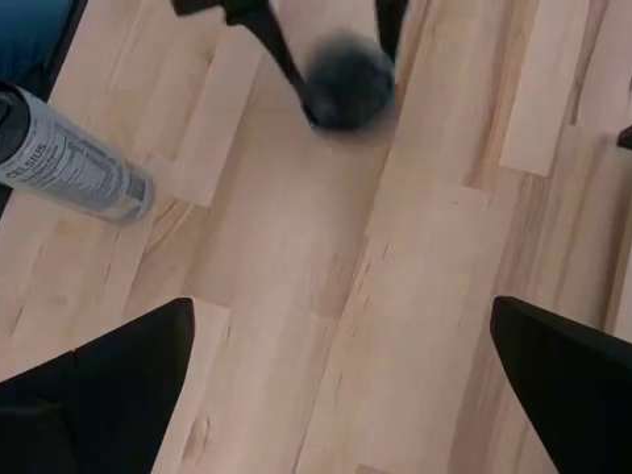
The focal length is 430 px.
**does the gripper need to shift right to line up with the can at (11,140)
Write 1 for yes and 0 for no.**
0

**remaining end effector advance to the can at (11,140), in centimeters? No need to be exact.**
about 15 centimeters

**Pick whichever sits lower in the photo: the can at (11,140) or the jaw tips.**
the jaw tips

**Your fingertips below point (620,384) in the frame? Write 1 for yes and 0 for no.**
0

